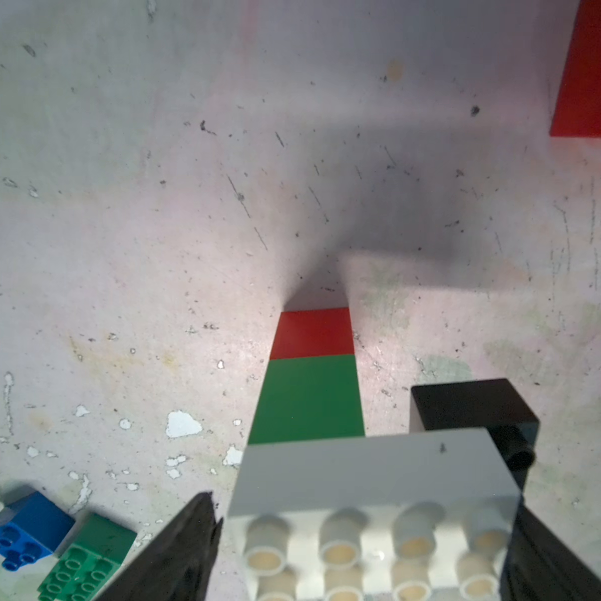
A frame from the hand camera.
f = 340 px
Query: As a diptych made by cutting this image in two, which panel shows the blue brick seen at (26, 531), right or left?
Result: left
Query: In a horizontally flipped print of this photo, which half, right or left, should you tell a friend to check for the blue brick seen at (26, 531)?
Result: right
